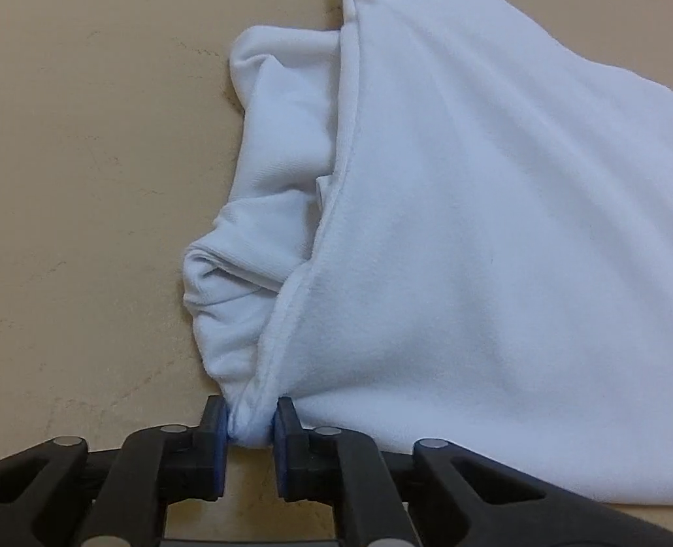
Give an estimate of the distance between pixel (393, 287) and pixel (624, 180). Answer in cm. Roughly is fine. As the crow flies, pixel (393, 287) to pixel (624, 180) is 16 centimeters.
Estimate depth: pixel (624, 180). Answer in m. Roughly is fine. The camera is separated from pixel (624, 180) by 0.23 meters.
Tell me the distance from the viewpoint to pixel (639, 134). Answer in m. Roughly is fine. Pixel (639, 134) is at a depth of 0.25 meters.
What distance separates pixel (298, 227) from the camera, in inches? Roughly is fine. The z-distance from the camera to pixel (298, 227) is 7 inches.
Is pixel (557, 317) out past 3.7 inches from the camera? yes
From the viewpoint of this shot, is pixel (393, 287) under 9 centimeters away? no
